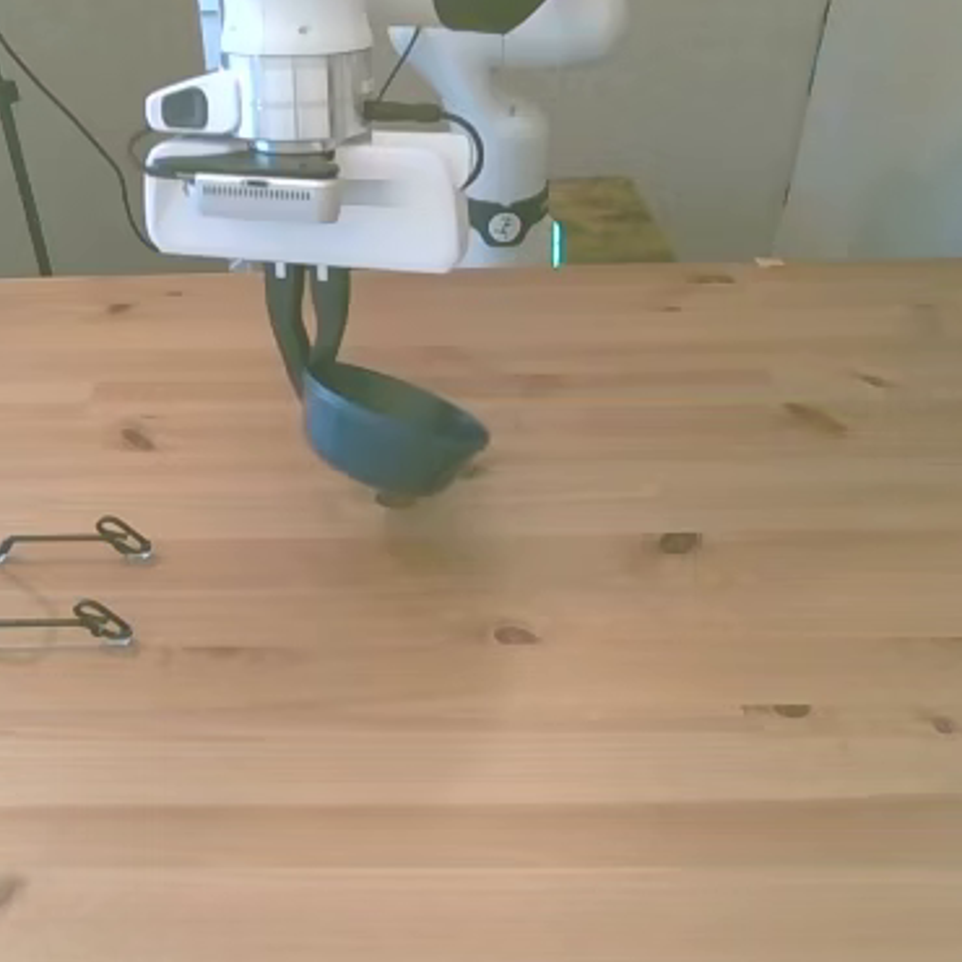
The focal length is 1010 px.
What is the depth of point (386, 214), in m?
0.591
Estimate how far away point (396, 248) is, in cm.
59.8
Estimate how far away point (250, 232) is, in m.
0.621
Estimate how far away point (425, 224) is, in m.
0.587
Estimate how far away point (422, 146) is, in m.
0.580
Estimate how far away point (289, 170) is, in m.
0.584
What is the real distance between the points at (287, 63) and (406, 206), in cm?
10.7
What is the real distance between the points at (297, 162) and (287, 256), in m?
0.065
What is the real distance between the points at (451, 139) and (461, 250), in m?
0.065
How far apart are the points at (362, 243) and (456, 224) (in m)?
0.058
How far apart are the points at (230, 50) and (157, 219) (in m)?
0.126
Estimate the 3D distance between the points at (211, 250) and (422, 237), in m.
0.136
